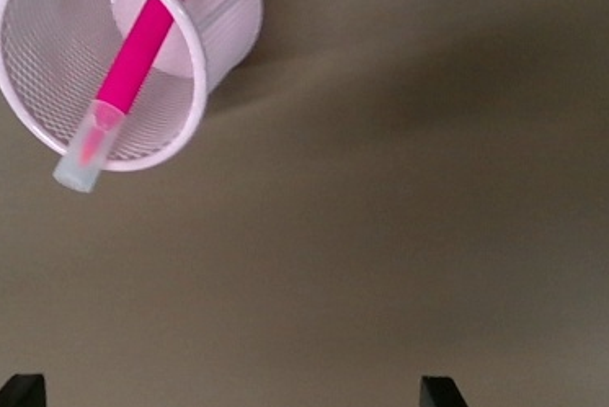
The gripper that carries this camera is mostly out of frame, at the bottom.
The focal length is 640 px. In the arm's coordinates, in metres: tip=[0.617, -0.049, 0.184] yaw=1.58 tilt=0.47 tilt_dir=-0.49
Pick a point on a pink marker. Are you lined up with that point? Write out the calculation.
Pink marker: at (92, 144)
Spot straight below the gripper: (339, 99)
Offset right in the image ≈ -0.084 m
Offset up in the image ≈ 0.018 m (as if seen from straight overhead; perspective puts the point's pixel below the landing spot)
Image right, in the arm's axes = (cos(yaw), sin(yaw)) = (cos(1.58), sin(1.58)) = (-0.009, 1.000)
Image up, in the arm's axes = (-sin(yaw), cos(yaw)) = (-1.000, -0.009)
Move = offset right × image right + offset up × image up = -0.084 × (-0.009, 1.000) + 0.018 × (-1.000, -0.009) = (-0.017, -0.084) m
Goal = tip + move = (0.617, -0.049) + (-0.017, -0.084) = (0.600, -0.133) m
Distance to move = √((-0.017)² + (-0.084)²) = 0.086 m
Lined up (within 0.02 m)? 0.086 ≥ 0.02, so no
